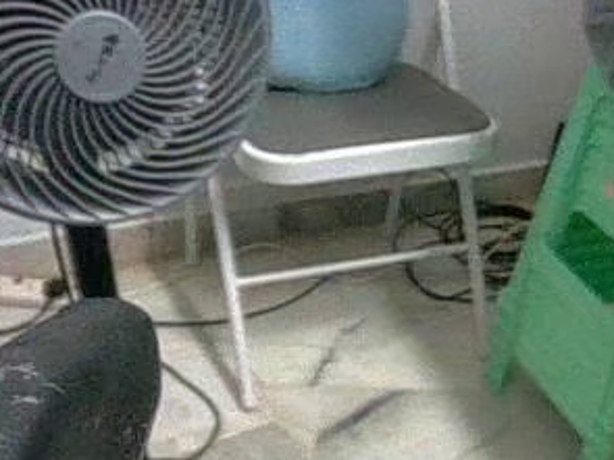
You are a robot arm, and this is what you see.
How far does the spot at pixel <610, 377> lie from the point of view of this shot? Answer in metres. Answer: 1.007 m.
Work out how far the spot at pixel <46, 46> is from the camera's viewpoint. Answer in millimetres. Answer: 595 mm.
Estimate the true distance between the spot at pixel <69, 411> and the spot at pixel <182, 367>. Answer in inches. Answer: About 48.3 in.
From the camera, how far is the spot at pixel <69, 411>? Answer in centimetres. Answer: Maybe 7.3 cm.
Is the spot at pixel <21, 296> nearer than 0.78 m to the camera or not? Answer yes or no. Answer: No.
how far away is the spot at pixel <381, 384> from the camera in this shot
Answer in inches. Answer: Somewhere near 49.6 in.
